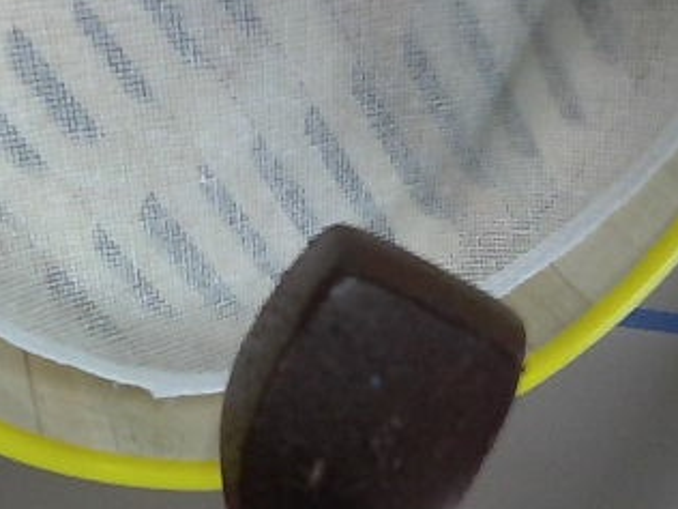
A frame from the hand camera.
How much distance separates the camera from the surface at 50,46?
A) 14.1 centimetres B) 27.7 centimetres C) 19.7 centimetres
C
How much distance separates the camera from the surface at 33,224?
A) 44.4 centimetres B) 21.6 centimetres C) 10.5 centimetres D) 5.1 centimetres
B
How much distance separates the camera from the surface at 588,394?
A) 45.1 centimetres B) 23.8 centimetres
A
